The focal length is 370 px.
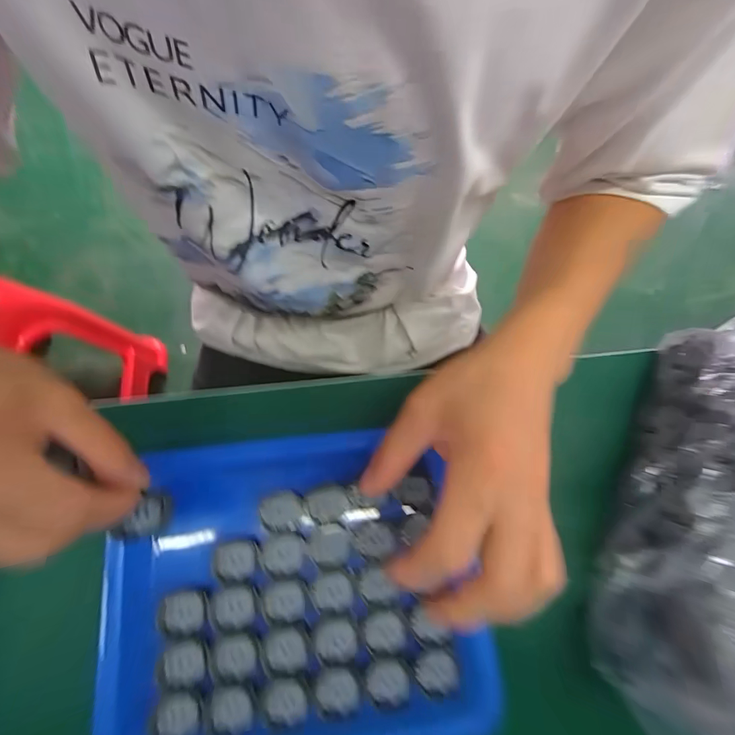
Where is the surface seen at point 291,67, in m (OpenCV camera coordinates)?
(-0.032, -0.127, 0.159)

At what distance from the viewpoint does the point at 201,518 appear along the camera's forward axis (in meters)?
0.240

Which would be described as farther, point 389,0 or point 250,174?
point 250,174

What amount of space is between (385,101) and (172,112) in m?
0.106

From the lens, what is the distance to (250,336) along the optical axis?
0.405 m

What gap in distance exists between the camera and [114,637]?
207 millimetres

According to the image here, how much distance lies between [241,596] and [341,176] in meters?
0.259

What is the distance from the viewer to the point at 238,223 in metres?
0.242

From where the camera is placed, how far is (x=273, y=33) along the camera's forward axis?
14.8 centimetres

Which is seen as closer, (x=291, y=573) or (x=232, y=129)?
(x=232, y=129)

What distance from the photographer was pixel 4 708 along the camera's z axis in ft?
0.779

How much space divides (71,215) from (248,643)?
1.130 meters

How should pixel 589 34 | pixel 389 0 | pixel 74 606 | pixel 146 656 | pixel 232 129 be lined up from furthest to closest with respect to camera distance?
1. pixel 74 606
2. pixel 146 656
3. pixel 232 129
4. pixel 589 34
5. pixel 389 0

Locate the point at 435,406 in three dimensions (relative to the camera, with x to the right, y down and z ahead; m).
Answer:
(0.035, 0.020, 0.189)

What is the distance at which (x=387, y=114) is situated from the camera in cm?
17.6

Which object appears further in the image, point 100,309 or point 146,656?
point 100,309

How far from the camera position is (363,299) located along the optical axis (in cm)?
32.9

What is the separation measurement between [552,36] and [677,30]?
0.182ft

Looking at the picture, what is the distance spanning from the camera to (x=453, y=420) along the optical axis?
0.179 metres

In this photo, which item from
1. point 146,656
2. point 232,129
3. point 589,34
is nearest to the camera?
point 589,34

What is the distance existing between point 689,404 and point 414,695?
25.9cm

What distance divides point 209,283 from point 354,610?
266mm

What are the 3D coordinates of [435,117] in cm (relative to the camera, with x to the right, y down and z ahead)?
(3.2, -11.7, 17.5)
